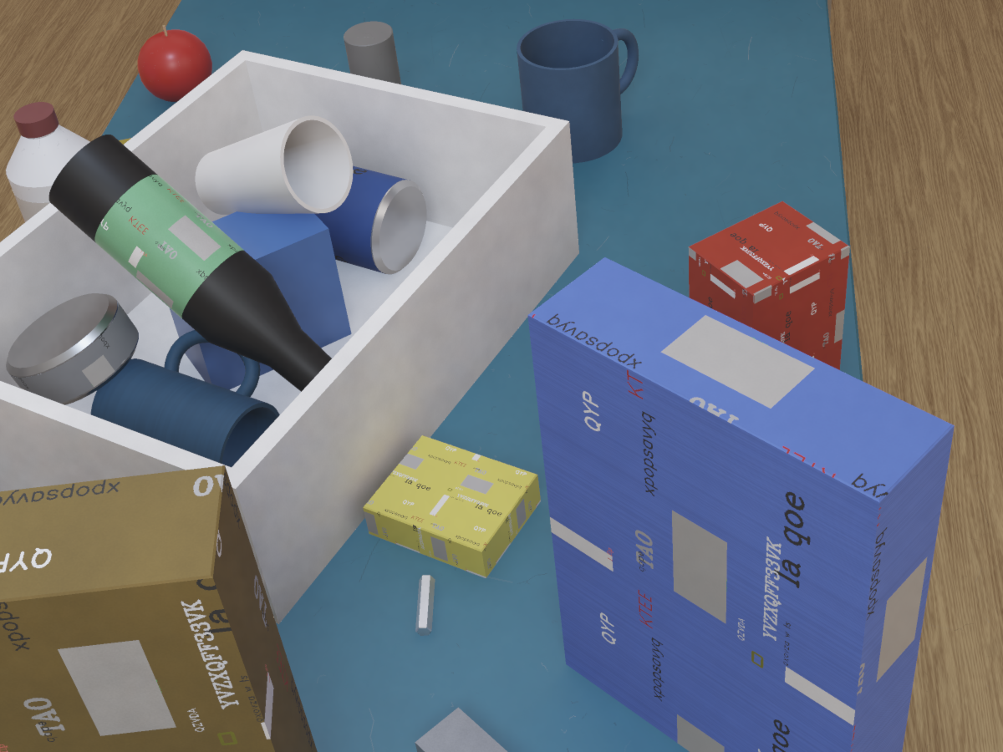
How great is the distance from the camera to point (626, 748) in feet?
2.570

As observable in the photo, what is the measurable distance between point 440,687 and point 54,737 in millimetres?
287

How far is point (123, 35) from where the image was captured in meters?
3.135

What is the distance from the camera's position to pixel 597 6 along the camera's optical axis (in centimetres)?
141.0

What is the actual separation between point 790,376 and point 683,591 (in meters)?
0.138

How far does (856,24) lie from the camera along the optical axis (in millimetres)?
2866

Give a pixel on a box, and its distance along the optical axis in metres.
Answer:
(453, 505), 0.894 metres

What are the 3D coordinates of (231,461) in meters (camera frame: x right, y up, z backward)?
(-0.183, -0.058, -0.971)

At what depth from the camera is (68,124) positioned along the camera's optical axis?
9.431 ft

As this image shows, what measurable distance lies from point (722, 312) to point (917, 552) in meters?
0.324

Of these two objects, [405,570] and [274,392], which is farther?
[274,392]

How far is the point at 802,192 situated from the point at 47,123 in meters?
0.588

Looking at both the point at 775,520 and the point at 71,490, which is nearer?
the point at 71,490

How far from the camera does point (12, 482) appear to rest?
0.937 meters

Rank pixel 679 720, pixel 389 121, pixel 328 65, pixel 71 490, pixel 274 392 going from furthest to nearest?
pixel 328 65
pixel 389 121
pixel 274 392
pixel 679 720
pixel 71 490

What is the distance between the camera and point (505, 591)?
873mm

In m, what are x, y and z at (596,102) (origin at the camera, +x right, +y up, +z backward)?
(0.078, 0.225, -1.177)

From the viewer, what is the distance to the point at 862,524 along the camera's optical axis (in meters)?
0.563
